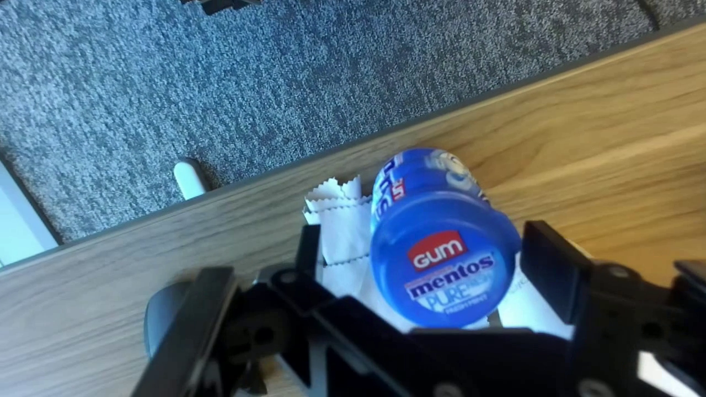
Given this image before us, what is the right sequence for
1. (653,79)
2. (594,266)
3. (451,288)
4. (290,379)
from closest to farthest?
(594,266) → (451,288) → (653,79) → (290,379)

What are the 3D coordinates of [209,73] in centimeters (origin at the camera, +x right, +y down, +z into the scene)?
(-33.8, -29.8, 96.1)

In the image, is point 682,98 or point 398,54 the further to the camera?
point 398,54

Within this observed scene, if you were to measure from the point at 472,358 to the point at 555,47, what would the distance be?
0.930 meters

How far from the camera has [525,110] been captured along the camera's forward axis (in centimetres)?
21.7

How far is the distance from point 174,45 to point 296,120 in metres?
0.329

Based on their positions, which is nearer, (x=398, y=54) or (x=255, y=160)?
(x=398, y=54)

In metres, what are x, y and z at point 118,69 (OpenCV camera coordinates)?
(-0.564, -0.312, 0.977)

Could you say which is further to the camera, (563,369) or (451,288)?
(451,288)

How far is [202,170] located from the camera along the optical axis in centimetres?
104.6

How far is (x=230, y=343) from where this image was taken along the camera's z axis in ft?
0.352

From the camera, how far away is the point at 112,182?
1092 millimetres

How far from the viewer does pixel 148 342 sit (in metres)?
0.268

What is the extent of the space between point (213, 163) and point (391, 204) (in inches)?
37.84

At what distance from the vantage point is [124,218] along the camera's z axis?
112.8 cm

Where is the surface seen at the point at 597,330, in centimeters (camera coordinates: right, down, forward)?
(5.3, 2.8, 8.7)

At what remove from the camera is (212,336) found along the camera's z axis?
0.304ft

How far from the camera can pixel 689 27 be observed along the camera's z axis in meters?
0.197

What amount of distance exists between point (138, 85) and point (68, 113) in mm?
213

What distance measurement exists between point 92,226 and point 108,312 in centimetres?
101.9

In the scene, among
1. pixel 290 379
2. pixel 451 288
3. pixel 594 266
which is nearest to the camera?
pixel 594 266

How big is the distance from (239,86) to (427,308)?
0.917m

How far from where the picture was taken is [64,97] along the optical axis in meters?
1.015
